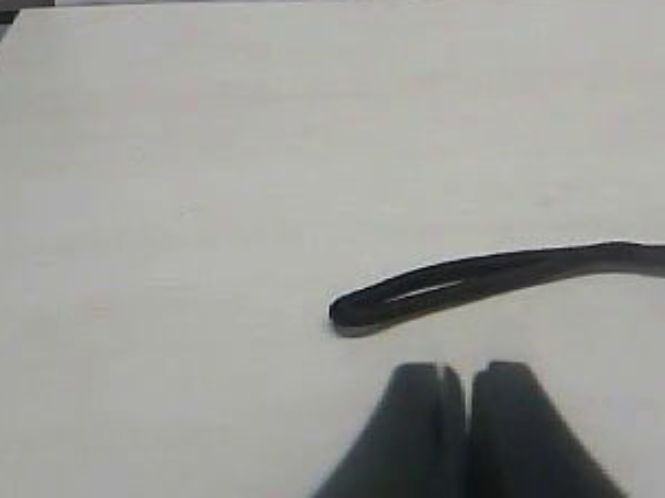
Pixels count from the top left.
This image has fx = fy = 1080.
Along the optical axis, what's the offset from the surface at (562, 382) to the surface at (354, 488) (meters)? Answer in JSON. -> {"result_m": -0.298}
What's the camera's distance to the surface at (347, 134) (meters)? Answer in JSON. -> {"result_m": 0.545}
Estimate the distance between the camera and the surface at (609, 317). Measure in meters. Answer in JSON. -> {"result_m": 0.411}
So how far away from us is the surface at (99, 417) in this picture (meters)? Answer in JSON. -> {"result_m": 0.400}
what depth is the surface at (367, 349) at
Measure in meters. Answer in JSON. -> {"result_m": 0.413}
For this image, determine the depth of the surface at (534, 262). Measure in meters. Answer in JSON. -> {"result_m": 0.438}
